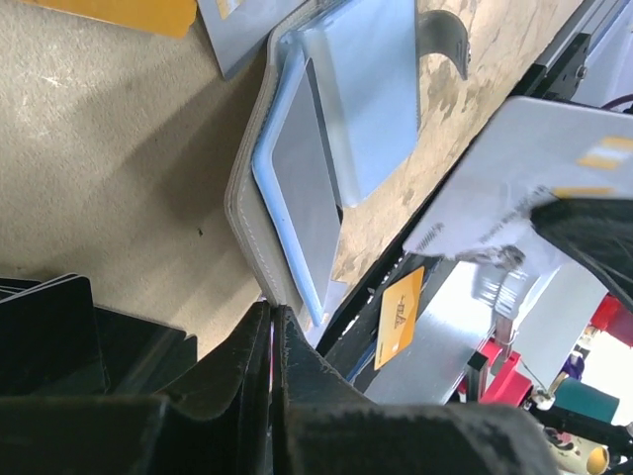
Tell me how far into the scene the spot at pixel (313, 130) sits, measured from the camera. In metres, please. Roughly 0.160 m.
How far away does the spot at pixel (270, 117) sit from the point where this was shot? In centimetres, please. Roughly 12.5 cm.
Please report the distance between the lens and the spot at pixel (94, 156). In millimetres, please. Roughly 120 mm.
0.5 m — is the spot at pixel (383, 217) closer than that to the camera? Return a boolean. True
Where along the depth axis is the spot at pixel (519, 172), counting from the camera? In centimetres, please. Roughly 10.7 cm.
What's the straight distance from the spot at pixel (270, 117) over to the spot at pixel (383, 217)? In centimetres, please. Roughly 16.6 cm.
